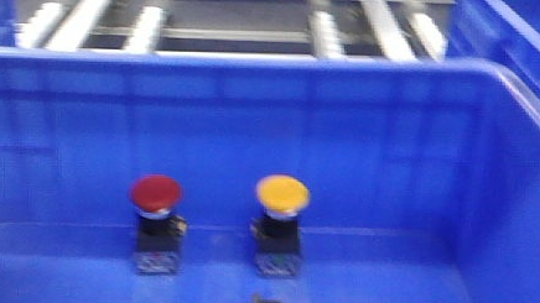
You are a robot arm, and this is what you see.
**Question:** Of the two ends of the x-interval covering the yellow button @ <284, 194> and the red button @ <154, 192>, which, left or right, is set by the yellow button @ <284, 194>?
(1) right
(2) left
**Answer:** 1

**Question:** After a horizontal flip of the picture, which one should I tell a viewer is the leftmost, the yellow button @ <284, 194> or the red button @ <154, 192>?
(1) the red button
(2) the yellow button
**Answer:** 2

